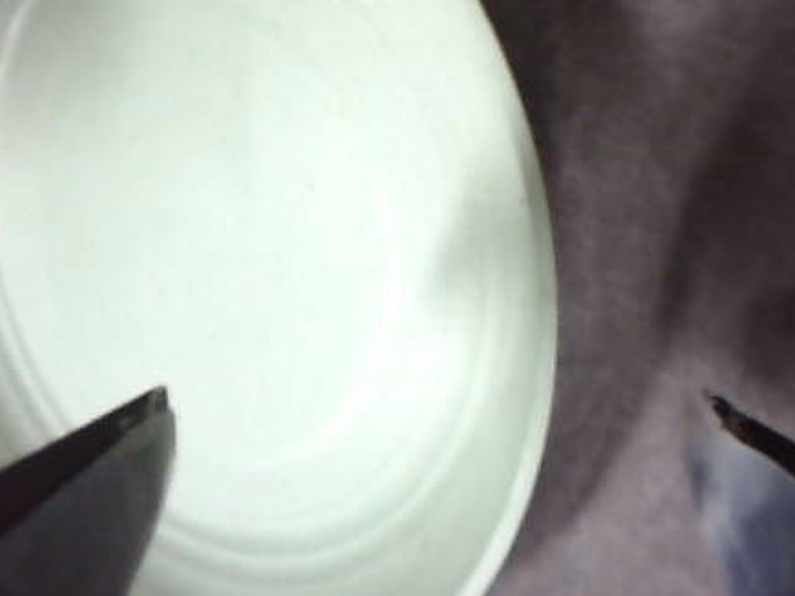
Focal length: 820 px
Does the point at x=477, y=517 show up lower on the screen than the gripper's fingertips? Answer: yes
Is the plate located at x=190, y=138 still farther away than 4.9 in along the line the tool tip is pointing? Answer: no
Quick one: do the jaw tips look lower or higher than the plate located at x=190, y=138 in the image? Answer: lower
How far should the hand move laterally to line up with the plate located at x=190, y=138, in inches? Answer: left by 2 in
